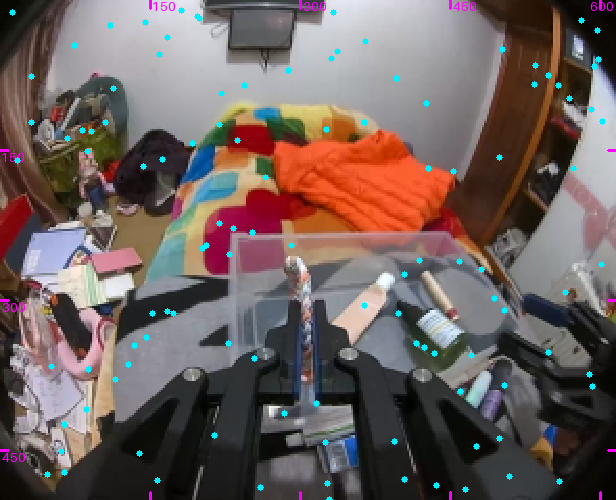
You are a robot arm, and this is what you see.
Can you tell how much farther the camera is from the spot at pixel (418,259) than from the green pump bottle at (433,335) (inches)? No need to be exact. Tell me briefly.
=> Around 4 inches, I think.
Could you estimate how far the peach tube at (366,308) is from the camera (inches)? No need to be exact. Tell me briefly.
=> Roughly 9 inches from the viewpoint.
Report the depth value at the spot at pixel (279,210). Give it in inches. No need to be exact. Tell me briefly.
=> Estimated at 20 inches.
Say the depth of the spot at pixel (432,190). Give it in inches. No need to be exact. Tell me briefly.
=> Estimated at 21 inches.
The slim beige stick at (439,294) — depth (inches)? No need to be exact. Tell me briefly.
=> 10 inches.
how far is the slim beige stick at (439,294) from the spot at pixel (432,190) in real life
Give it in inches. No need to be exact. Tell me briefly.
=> Estimated: 15 inches.
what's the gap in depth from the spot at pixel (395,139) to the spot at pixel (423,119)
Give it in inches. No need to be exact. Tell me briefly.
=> 39 inches more distance.
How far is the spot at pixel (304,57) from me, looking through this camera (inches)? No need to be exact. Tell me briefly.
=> It's roughly 47 inches from the lens.
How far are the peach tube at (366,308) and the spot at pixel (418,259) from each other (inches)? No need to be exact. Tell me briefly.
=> 4 inches
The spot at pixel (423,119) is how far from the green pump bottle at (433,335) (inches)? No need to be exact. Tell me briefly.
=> ~82 inches
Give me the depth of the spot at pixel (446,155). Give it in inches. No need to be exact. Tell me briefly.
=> Maybe 76 inches.
